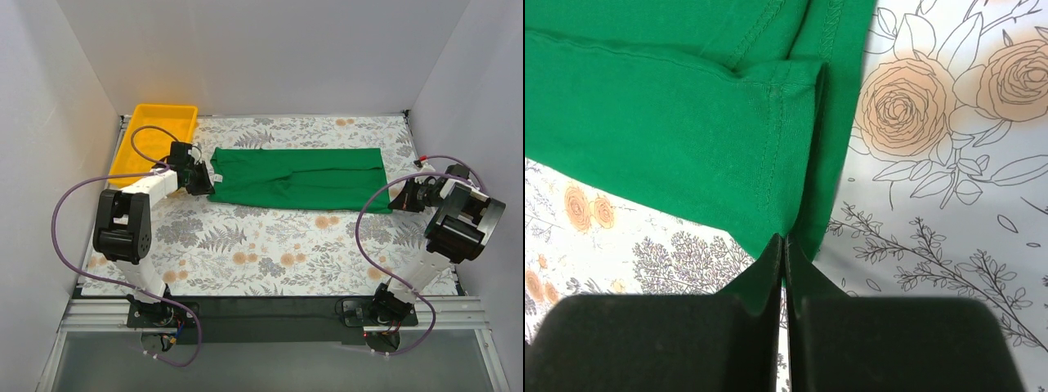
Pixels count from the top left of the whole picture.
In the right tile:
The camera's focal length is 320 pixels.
How far ahead along the tool axis is the t-shirt located at column 688, row 123 from the TCP? Report lengths in meters.
0.070
distance left right from fingers to the t-shirt located at column 688, row 123? Report lengths in meters. Count right as positive.
-0.055
